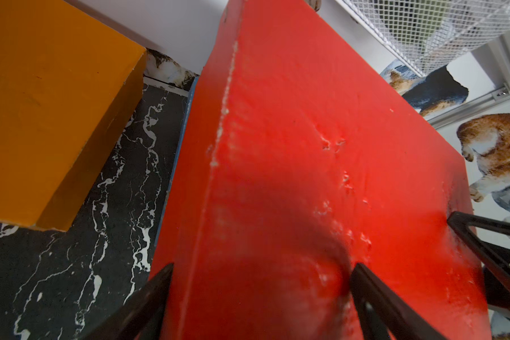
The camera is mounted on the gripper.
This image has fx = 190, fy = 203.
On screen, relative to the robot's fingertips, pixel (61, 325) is lower.
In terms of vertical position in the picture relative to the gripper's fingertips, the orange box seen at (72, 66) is further up.
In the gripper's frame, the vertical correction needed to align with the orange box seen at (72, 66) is 3.4 inches up.
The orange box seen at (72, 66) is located 12.4 inches from the end effector's fingertips.
